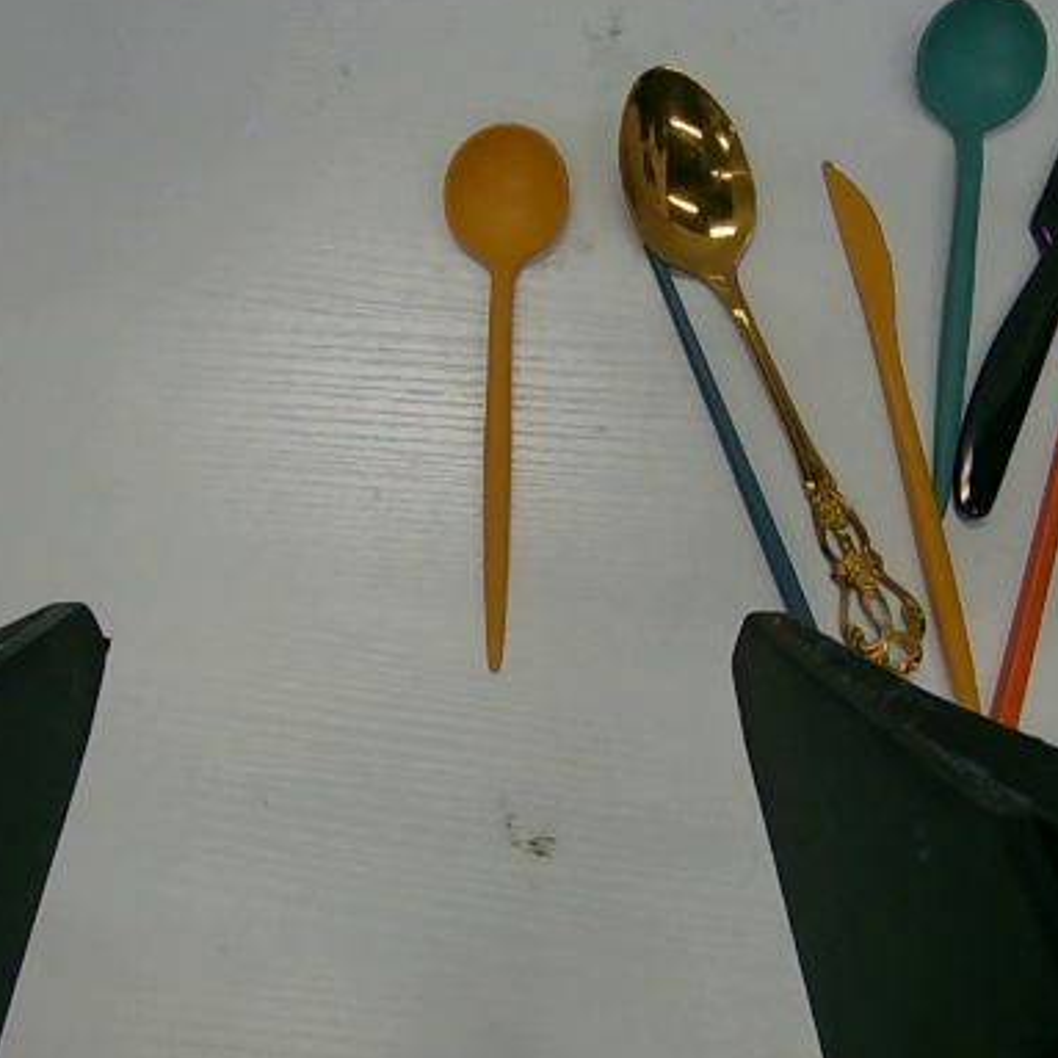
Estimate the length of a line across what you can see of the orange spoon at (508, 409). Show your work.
True size ≈ 16.4 cm
Opposite edges: (508, 122), (508, 628)
Size in the image = 628 - 122 = 506 px
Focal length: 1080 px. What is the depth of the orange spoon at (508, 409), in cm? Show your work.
Distance = focal length × true size / size in the image = 1080 × 16.4 / 506 = 35.0 cm
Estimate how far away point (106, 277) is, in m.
0.369
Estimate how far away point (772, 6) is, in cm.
37.3
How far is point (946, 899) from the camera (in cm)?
8.7
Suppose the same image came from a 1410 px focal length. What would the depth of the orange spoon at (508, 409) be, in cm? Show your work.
Distance = focal length × true size / size in the image = 1410 × 16.4 / 506 = 45.7 cm
